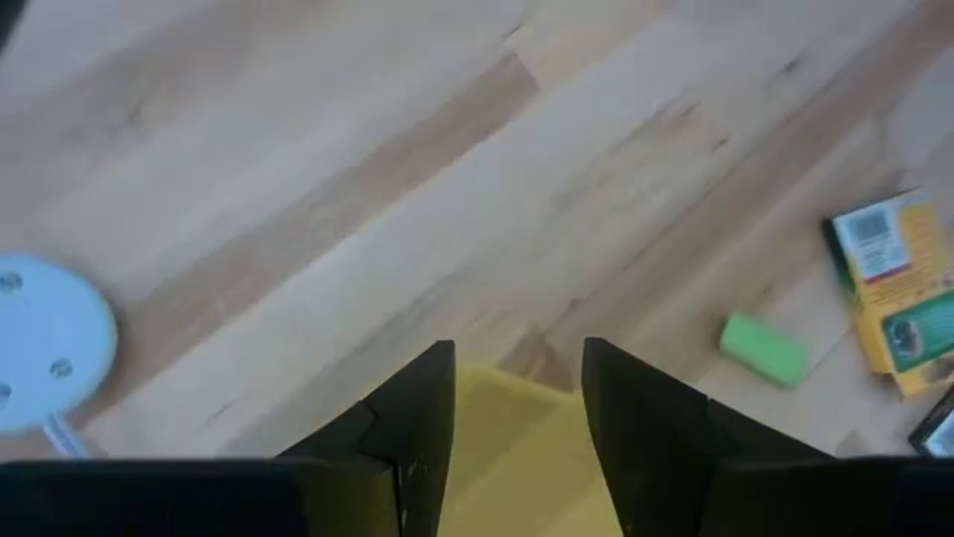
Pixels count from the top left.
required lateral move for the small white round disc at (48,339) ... Left.
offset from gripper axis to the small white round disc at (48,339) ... Left: 17.7 cm, down: 3.2 cm.
